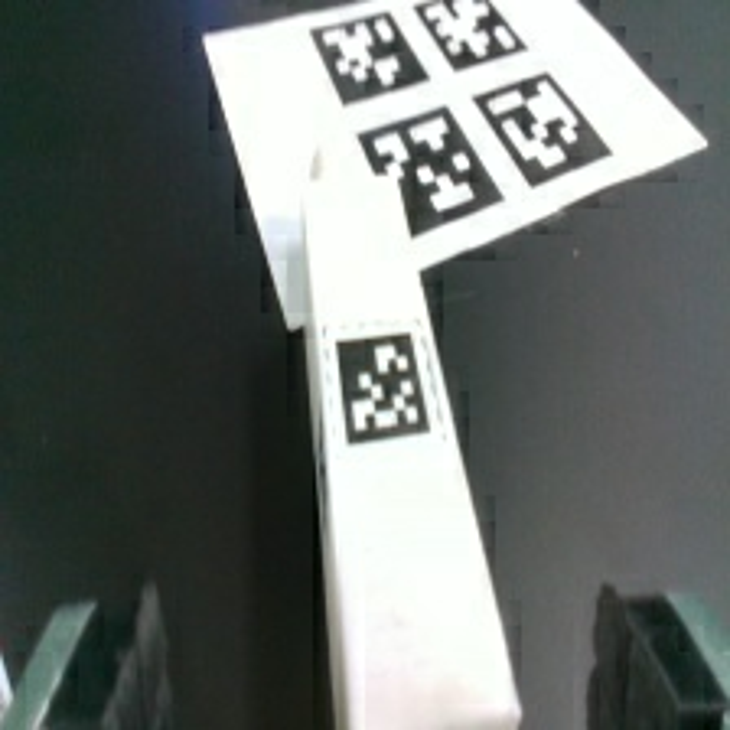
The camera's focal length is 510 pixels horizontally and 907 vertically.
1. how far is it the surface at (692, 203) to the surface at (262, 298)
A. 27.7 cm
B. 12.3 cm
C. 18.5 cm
C. 18.5 cm
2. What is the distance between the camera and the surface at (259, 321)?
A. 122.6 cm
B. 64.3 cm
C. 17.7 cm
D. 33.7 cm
C. 17.7 cm
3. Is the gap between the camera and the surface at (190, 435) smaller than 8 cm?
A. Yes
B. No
B. No
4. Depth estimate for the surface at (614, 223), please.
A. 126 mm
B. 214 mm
B. 214 mm
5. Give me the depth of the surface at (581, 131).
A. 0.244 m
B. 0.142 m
A. 0.244 m
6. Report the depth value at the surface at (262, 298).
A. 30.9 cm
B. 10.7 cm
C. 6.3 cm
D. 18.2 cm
D. 18.2 cm
